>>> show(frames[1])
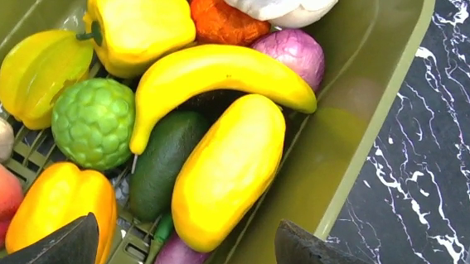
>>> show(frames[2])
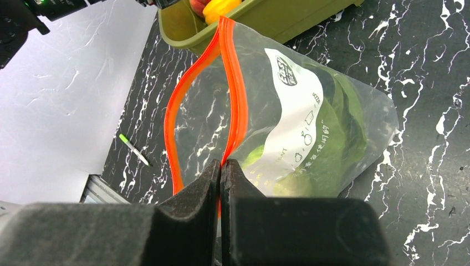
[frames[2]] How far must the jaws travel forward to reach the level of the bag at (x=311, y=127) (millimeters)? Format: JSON {"answer_mm": 39}
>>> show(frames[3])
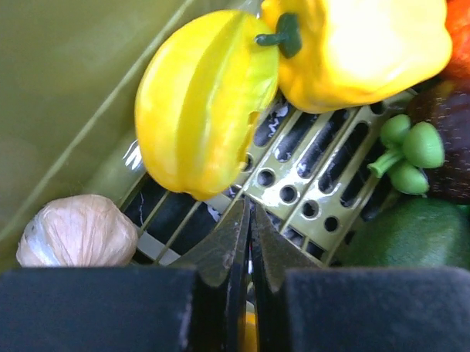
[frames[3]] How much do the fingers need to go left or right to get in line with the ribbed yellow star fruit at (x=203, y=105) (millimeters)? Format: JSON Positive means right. {"right_mm": -19}
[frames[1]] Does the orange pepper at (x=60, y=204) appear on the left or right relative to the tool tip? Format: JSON {"answer": "left"}
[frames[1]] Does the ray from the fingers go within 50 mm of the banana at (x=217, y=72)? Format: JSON {"answer": true}
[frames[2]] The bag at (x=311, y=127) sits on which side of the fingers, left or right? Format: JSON {"answer": "right"}
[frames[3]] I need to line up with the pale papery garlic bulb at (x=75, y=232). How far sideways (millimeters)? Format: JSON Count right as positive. {"right_mm": -74}
